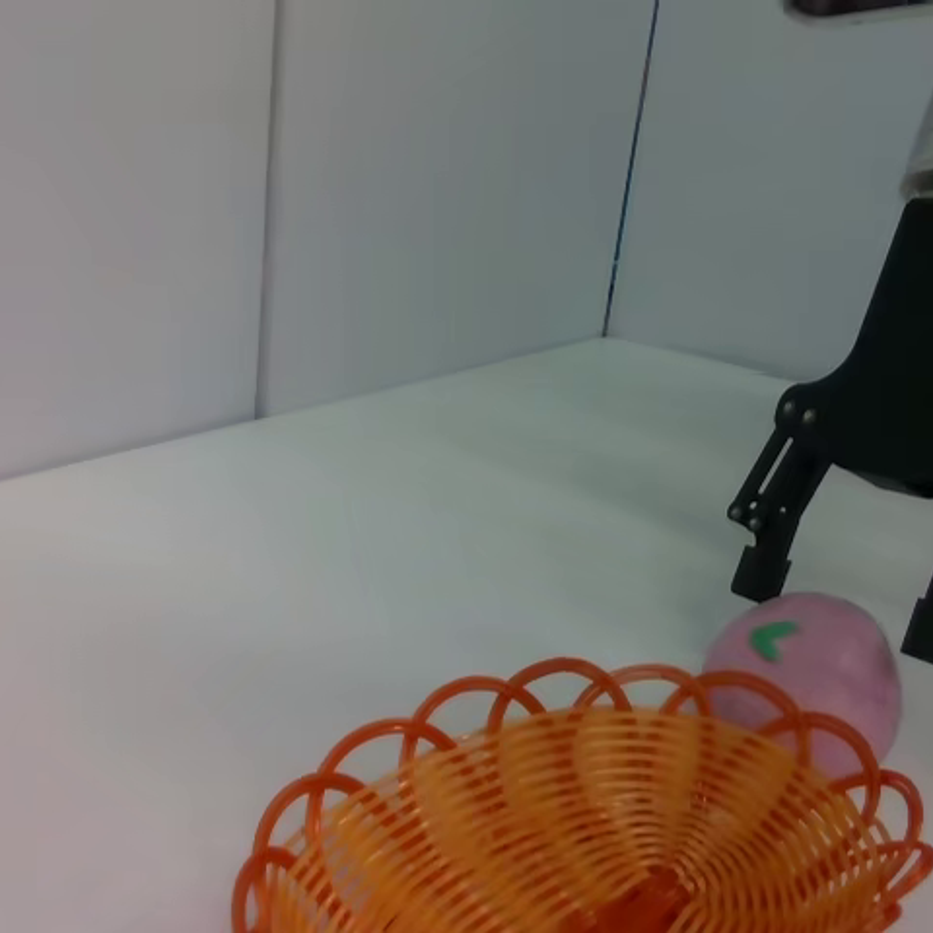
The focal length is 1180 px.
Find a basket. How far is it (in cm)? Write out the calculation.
Position in the image: (605, 815)
Edge pixels: (278, 795), (918, 795)
Size in the image = 918 - 278 = 640 px
Actual size ≈ 16.6 cm
Distance = focal length × actual size / size in the image = 1180 × 16.6 / 640 = 30.6 cm
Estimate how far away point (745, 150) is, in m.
0.841
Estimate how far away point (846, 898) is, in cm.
29.7
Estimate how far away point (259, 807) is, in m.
0.323
